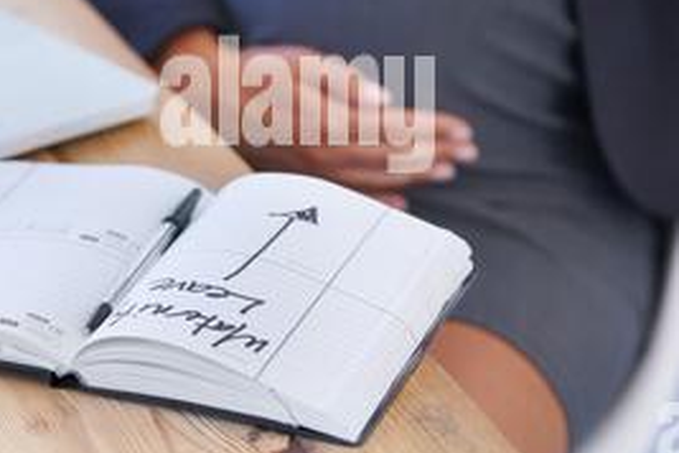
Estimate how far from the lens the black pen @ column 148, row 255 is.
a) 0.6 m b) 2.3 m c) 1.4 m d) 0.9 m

c)

